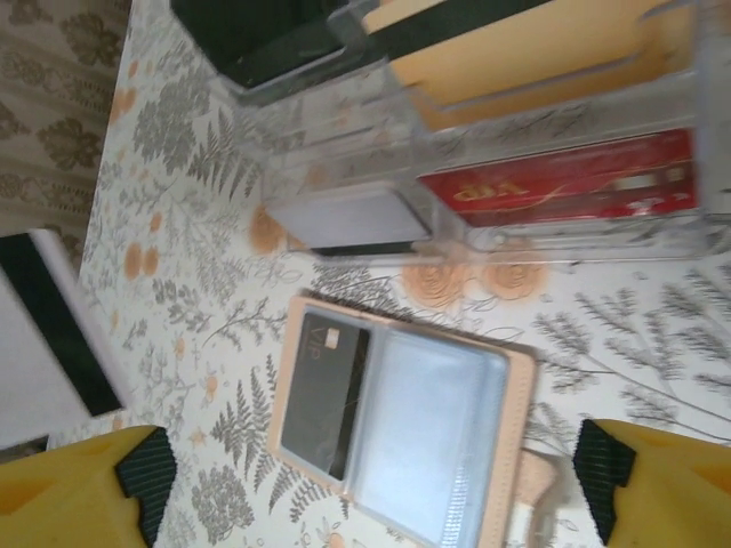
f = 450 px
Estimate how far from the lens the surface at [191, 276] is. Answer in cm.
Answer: 38.4 centimetres
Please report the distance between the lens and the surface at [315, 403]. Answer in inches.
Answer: 10.3 inches
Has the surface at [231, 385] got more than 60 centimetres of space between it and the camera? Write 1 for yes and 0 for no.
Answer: 0
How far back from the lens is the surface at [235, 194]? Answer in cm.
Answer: 35.8 centimetres
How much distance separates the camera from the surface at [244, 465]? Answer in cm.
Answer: 31.0 centimetres
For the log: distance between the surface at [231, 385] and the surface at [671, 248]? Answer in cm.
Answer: 28.6 centimetres
